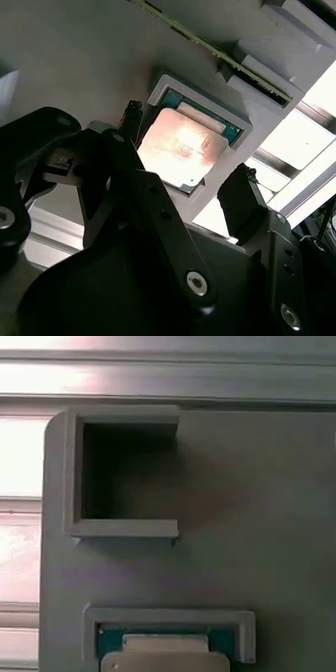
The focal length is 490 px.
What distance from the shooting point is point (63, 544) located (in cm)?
17.6

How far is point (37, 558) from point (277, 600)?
0.090 metres

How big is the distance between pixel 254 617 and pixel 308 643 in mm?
27

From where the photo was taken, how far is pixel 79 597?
174 millimetres

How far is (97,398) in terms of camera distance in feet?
0.617

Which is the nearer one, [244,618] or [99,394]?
[244,618]

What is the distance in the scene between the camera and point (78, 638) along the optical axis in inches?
6.80

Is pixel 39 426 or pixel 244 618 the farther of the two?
pixel 39 426

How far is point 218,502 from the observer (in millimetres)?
180

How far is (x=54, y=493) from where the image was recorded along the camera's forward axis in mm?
178

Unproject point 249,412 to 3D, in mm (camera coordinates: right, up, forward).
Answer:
(30, 34, 184)

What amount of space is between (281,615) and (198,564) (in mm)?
35

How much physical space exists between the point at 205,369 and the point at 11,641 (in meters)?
0.127

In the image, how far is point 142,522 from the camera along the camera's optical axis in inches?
5.49

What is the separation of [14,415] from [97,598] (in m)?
0.079

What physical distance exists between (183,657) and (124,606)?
2.9 cm

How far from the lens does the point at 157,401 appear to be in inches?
7.46

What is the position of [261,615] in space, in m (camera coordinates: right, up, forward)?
(0.033, -0.040, 0.177)

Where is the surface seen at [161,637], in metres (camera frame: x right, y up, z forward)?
(-0.002, -0.045, 0.163)

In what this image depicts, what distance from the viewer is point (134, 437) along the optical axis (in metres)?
0.162
